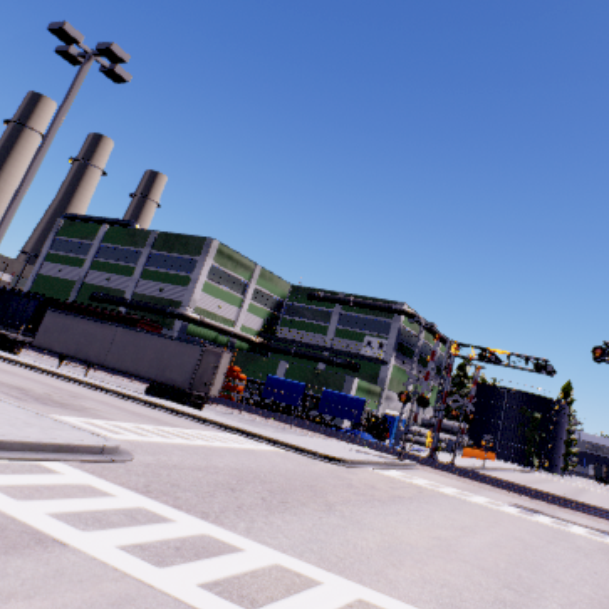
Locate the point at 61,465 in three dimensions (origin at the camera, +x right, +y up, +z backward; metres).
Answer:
(-4.58, -3.03, -12.07)

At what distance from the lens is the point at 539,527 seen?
19.7 m

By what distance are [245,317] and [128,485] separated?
176 ft

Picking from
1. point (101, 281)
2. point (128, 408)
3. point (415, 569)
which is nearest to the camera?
point (415, 569)

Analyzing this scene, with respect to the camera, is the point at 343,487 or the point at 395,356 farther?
the point at 395,356

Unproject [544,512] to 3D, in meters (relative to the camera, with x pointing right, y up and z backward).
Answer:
(11.50, -9.77, -25.38)

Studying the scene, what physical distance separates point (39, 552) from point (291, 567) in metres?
3.37

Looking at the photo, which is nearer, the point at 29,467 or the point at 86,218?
the point at 29,467

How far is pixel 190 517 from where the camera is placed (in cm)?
1034

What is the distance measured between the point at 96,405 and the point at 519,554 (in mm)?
17628

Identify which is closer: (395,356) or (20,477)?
(20,477)

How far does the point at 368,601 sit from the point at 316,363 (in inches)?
2312

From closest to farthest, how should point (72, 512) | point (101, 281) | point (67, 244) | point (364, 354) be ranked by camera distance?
point (72, 512) < point (364, 354) < point (101, 281) < point (67, 244)

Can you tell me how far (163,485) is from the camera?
40.6 feet

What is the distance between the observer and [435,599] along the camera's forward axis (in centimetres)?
871

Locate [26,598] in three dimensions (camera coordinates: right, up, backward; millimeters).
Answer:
(-2534, -2714, -6089)

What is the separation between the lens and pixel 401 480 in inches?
952

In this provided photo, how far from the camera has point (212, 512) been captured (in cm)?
1103

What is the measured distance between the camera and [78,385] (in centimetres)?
3224

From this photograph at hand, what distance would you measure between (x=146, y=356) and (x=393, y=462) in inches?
660

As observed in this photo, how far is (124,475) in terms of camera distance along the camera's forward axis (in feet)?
41.0

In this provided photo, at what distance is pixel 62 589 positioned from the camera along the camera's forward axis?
6.44 m

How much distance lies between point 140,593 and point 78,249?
67081mm
